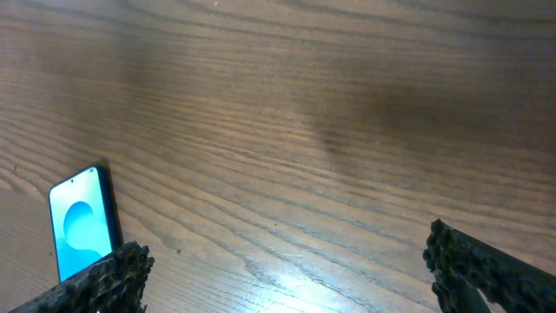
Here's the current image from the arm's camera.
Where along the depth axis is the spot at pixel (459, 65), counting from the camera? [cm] Approx. 19.2 centimeters
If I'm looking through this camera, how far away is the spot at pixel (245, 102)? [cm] Approx. 24.1 centimeters
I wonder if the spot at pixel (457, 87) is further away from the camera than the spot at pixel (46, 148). Nope
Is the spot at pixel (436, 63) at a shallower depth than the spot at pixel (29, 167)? Yep
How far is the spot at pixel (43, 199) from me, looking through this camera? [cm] Approx. 30.5 centimeters
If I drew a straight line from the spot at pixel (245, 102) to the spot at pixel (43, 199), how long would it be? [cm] Approx. 25.5 centimeters
